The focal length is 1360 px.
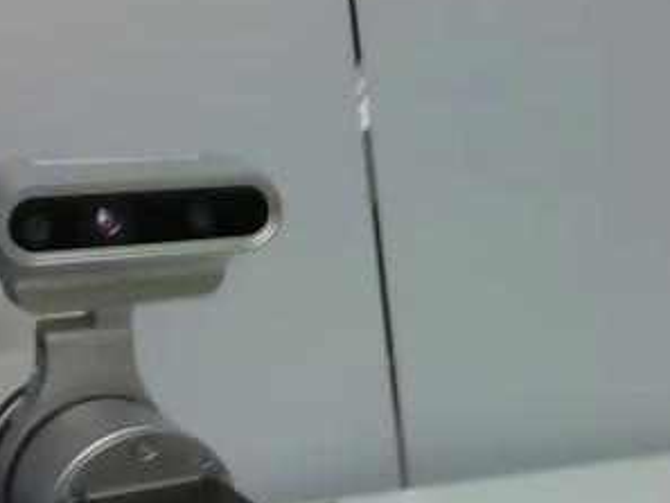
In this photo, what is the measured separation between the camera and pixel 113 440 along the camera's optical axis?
397 mm

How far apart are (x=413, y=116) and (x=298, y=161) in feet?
0.23

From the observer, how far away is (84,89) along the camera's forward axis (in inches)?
31.00

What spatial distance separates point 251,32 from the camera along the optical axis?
2.570 feet

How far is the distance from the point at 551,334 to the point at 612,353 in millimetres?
39

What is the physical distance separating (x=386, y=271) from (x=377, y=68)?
120mm

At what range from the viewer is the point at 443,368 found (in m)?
0.82

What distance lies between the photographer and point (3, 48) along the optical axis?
78.3 centimetres

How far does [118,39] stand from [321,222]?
15.4 cm

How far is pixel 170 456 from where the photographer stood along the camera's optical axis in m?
0.40

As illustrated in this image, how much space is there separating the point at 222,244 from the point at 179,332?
0.43 m

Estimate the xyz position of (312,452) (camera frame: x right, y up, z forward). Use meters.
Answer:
(-0.014, -0.121, 0.826)

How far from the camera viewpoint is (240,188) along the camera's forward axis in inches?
15.38

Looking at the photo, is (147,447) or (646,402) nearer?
(147,447)

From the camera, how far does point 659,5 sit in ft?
2.54

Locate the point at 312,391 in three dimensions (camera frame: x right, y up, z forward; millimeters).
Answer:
(-13, -84, 820)

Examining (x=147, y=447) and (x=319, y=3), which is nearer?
(x=147, y=447)

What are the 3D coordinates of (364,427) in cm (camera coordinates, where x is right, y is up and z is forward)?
(1.8, -10.6, 82.4)

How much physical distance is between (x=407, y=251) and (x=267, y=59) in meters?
0.14

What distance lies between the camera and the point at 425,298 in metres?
0.81
